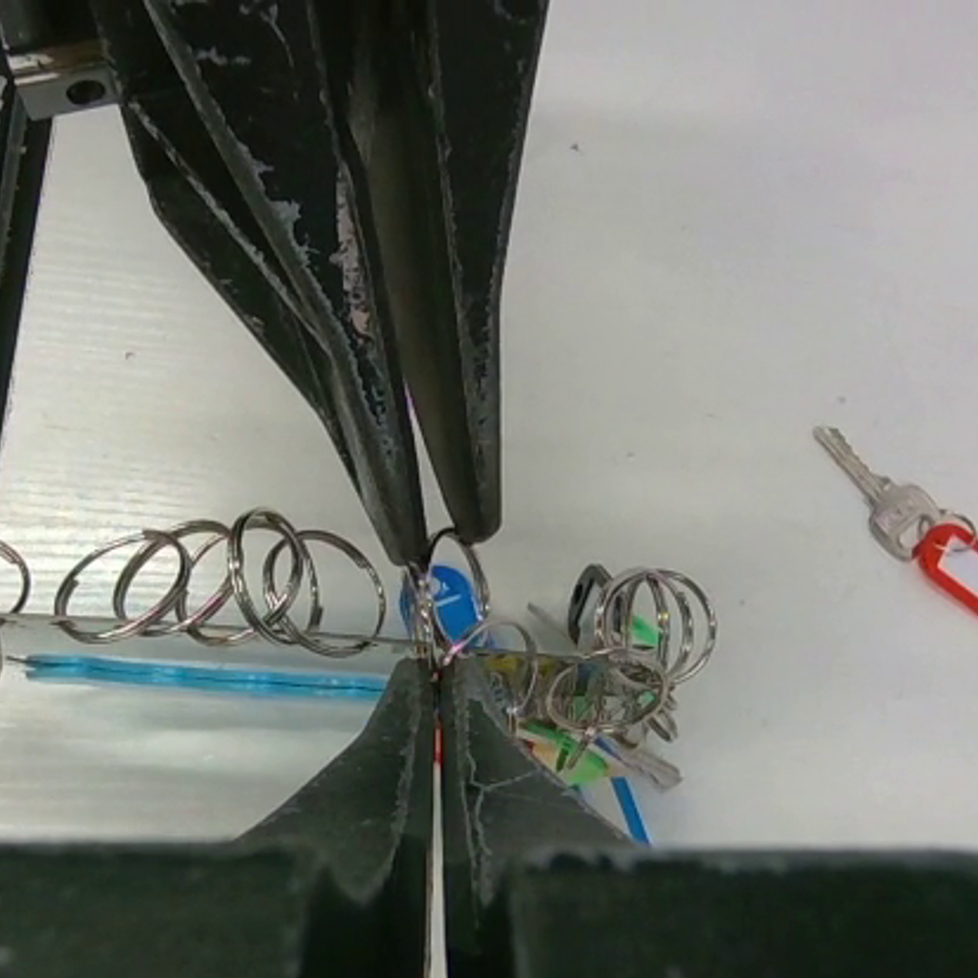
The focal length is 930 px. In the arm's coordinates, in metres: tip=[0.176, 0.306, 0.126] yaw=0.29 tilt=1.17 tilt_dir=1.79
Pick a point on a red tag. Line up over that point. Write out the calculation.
Red tag: pixel (960, 562)
Going straight down, the gripper lands at: (372, 742)
Gap right in the picture ≈ 0.192 m
Gap up in the picture ≈ 0.061 m
Picture right, in the arm's axes = (cos(yaw), sin(yaw)) = (cos(0.29), sin(0.29)) = (0.958, 0.286)
Picture up, in the arm's axes = (-sin(yaw), cos(yaw)) = (-0.286, 0.958)
Move = gap right · picture right + gap up · picture up = 0.192 · (0.958, 0.286) + 0.061 · (-0.286, 0.958) = (0.166, 0.113) m
Goal = tip + move = (0.176, 0.306) + (0.166, 0.113) = (0.342, 0.419) m
Distance to move = √(0.166² + 0.113²) = 0.201 m
Lined up before the move (within 0.02 m)? 0.201 ≥ 0.02, so no
